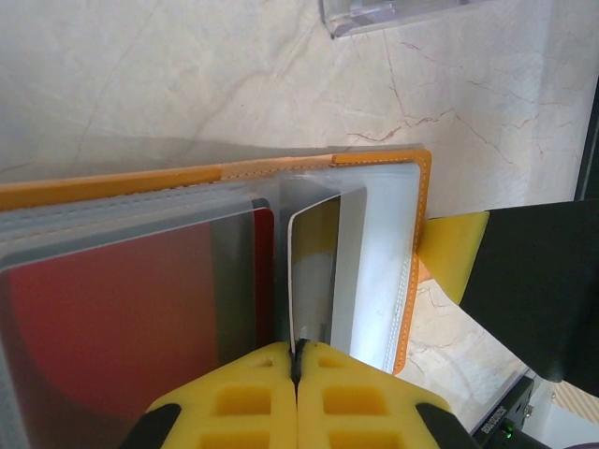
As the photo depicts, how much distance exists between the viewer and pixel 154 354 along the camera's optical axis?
0.086 m

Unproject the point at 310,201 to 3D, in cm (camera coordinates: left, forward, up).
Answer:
(-0.5, 11.1, 0.7)

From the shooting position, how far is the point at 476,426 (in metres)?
0.313

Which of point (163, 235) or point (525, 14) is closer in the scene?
point (163, 235)

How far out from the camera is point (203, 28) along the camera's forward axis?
79mm

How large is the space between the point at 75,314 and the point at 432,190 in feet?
0.471

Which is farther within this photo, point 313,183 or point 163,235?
point 313,183

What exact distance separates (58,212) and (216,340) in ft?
0.163

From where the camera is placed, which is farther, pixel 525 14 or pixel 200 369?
pixel 525 14

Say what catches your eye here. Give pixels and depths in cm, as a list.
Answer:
- red credit card [122,318]: 7.8 cm

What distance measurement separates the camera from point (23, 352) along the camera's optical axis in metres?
0.067

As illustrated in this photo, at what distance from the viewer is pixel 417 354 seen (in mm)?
196

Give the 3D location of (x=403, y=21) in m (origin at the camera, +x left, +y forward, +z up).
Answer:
(-0.037, 0.124, 0.069)

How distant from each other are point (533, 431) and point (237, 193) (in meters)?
0.602

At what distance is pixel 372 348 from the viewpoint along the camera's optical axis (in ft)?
0.519

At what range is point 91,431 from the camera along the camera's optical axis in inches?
3.15

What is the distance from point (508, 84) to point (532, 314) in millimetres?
135

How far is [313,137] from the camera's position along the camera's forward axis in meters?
0.109
